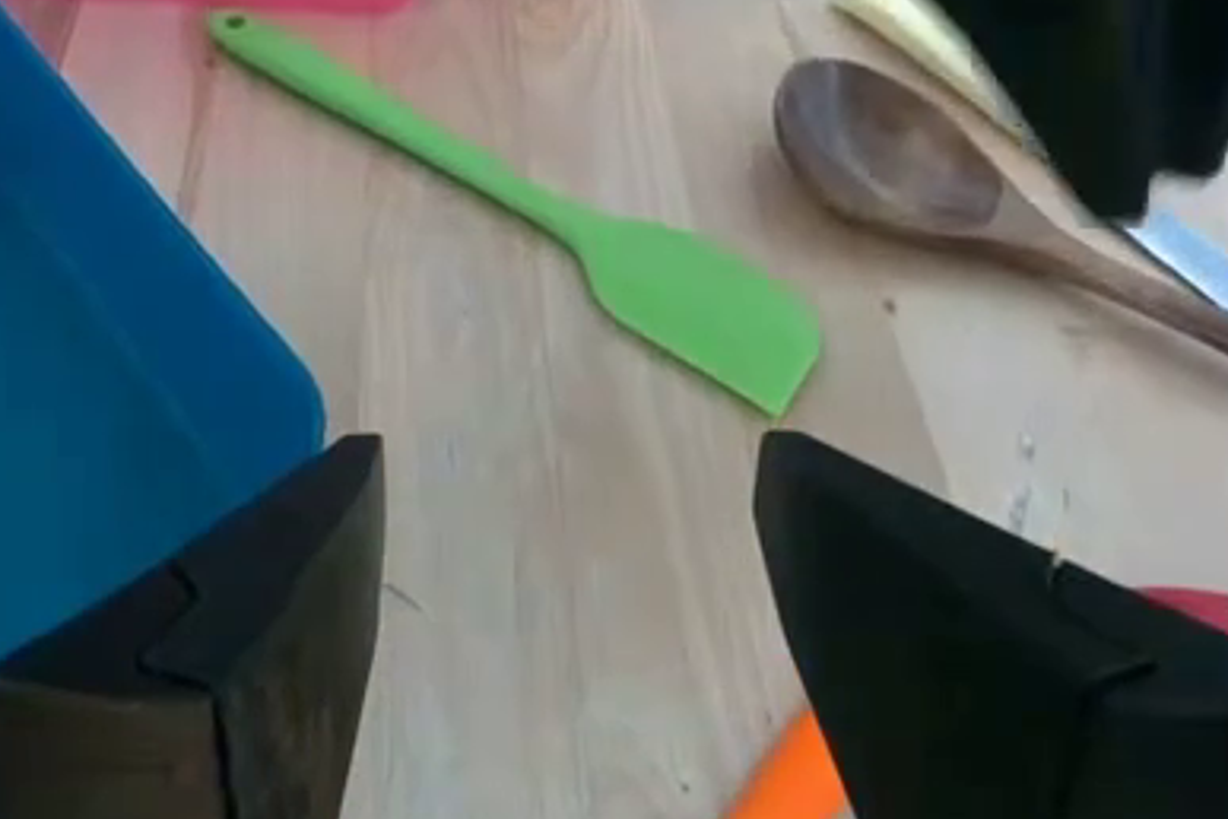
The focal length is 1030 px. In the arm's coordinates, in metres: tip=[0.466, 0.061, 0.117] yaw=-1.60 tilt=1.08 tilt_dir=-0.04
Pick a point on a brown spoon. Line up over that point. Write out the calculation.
Brown spoon: at (972, 198)
Where the gripper would land: (504, 795)
Offset right in the image ≈ 0.139 m
Offset up in the image ≈ 0.163 m
Image right, in the arm's axes = (cos(yaw), sin(yaw)) = (cos(-1.60), sin(-1.60)) = (-0.029, -1.000)
Image up, in the arm's axes = (-sin(yaw), cos(yaw)) = (1.000, -0.029)
Move = offset right × image right + offset up × image up = 0.139 × (-0.029, -1.000) + 0.163 × (1.000, -0.029) = (0.159, -0.144) m
Target = tip + move = (0.466, 0.061) + (0.159, -0.144) = (0.625, -0.083) m
Distance to move = √(0.159² + (-0.144)²) = 0.215 m
Lined up before the move (within 0.02 m)? 0.215 ≥ 0.02, so no
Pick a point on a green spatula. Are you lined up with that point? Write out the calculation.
Green spatula: at (690, 299)
Where the gripper would land: (504, 795)
Offset right in the image ≈ 0.050 m
Offset up in the image ≈ 0.119 m
Image right, in the arm's axes = (cos(yaw), sin(yaw)) = (cos(-1.60), sin(-1.60)) = (-0.029, -1.000)
Image up, in the arm's axes = (-sin(yaw), cos(yaw)) = (1.000, -0.029)
Move = offset right × image right + offset up × image up = 0.050 × (-0.029, -1.000) + 0.119 × (1.000, -0.029) = (0.118, -0.053) m
Target = tip + move = (0.466, 0.061) + (0.118, -0.053) = (0.584, 0.008) m
Distance to move = √(0.118² + (-0.053)²) = 0.129 m
Lined up (within 0.02 m)? 0.129 ≥ 0.02, so no
